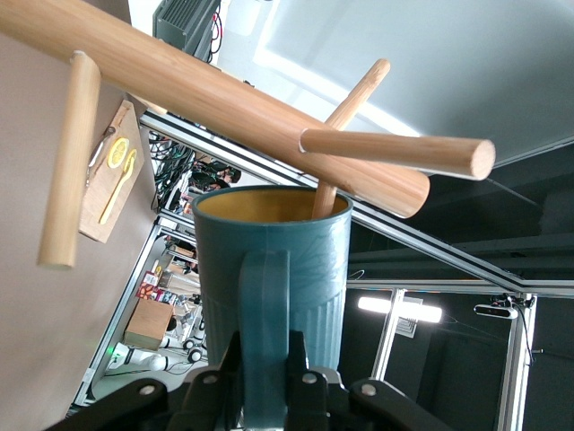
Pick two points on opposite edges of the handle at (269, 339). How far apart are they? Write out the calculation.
Actual size ≈ 1.6 cm
Endpoints: (242, 339), (287, 339)
Size in the image = 287 - 242 = 45 px
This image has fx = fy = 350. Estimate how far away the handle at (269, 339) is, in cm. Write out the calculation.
Distance = focal length × actual size / size in the image = 350 × 1.6 / 45 = 12.4 cm
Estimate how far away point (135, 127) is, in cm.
70.8
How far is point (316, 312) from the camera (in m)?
0.148
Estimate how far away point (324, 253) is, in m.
0.143
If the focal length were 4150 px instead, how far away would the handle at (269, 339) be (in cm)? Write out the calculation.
Distance = focal length × actual size / size in the image = 4150 × 1.6 / 45 = 147.6 cm
